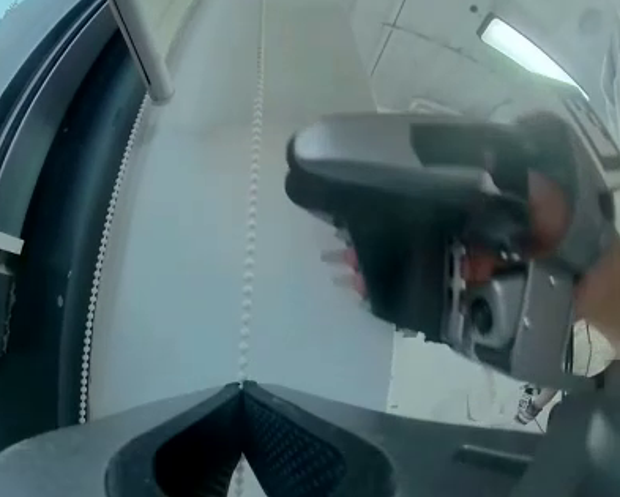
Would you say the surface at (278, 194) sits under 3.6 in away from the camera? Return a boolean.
False

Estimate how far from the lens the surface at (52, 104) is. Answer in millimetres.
93

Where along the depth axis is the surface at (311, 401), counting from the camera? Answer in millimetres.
84

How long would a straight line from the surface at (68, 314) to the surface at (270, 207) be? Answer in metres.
0.162

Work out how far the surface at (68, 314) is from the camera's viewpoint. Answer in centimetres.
9.4

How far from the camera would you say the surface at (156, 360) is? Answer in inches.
5.0

